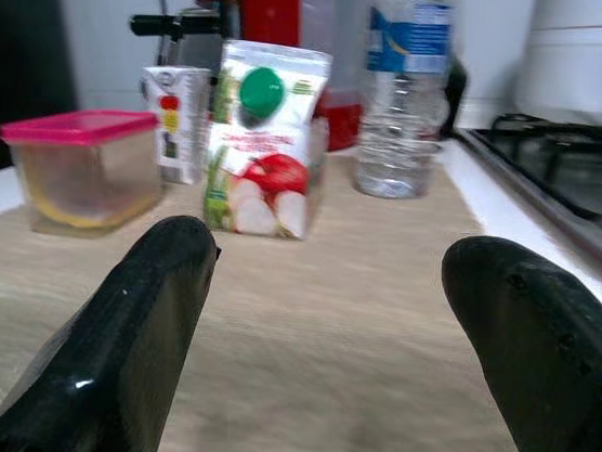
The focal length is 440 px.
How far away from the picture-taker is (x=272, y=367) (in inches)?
7.79

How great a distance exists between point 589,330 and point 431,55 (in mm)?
284

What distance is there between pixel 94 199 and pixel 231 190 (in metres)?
0.08

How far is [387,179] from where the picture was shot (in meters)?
0.35

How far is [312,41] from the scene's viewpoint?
0.48 meters

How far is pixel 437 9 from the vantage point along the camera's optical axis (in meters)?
0.30

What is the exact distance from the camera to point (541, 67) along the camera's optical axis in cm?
48.1

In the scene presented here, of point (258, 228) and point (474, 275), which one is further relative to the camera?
point (258, 228)

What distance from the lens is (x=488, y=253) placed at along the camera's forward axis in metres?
0.09

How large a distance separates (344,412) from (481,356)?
0.12 metres

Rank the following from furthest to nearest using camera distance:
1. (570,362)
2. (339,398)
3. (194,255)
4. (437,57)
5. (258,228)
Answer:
(437,57) → (258,228) → (339,398) → (194,255) → (570,362)

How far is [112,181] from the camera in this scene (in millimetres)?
268

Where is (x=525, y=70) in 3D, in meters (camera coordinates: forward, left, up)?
(0.511, -0.265, 0.183)

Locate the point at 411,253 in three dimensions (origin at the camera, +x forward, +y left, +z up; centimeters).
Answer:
(25.7, -6.5, -1.6)

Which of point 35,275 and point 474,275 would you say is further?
point 35,275

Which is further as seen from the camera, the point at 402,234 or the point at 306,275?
the point at 402,234

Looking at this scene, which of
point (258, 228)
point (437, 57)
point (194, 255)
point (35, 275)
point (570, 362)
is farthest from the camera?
point (437, 57)

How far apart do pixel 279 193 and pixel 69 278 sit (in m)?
0.12

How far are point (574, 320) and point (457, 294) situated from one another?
3.5 centimetres

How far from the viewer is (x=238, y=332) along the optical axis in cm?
19.5

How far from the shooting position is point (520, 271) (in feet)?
0.25

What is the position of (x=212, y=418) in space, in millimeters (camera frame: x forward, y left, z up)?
(211, 42, -91)

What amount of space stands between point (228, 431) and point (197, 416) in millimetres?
17
